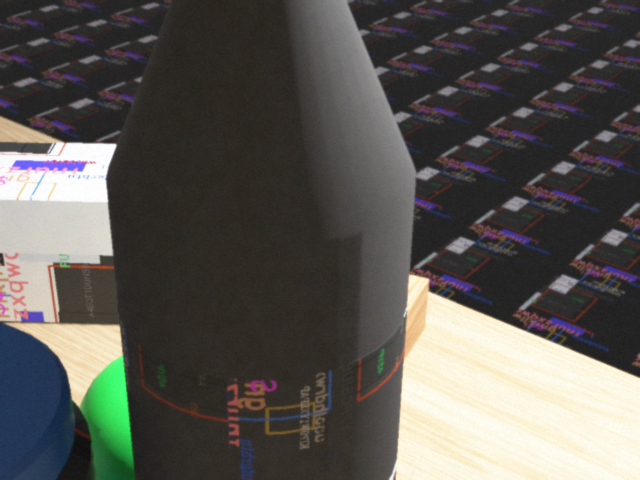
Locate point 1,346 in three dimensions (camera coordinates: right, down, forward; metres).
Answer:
(-0.083, 0.028, 0.273)

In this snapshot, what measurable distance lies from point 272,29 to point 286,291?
5.7 cm

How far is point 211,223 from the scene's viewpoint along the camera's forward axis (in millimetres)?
225

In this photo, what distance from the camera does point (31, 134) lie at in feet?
2.357

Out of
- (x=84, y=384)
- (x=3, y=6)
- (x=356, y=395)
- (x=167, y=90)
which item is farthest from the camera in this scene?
(x=3, y=6)

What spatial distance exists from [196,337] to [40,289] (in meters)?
0.294

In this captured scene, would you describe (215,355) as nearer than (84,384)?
Yes

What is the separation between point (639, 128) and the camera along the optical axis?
2.245 meters

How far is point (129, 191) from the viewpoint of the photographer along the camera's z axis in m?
0.236

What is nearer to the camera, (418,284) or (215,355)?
(215,355)

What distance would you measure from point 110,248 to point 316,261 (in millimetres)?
288

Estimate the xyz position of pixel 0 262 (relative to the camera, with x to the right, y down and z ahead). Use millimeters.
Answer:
(-155, 11, 504)

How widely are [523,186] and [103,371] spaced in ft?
5.513

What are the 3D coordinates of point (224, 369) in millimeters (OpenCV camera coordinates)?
(-22, 30, 241)

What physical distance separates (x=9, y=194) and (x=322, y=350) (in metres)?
0.292

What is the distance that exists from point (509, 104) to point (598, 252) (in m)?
0.652

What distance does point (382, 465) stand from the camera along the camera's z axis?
0.279m

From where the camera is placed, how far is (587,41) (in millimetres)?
2725

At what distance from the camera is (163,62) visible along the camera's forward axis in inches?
9.05

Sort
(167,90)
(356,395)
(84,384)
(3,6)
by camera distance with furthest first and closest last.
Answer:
1. (3,6)
2. (84,384)
3. (356,395)
4. (167,90)

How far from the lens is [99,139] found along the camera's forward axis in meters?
2.158

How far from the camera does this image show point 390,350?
260 mm
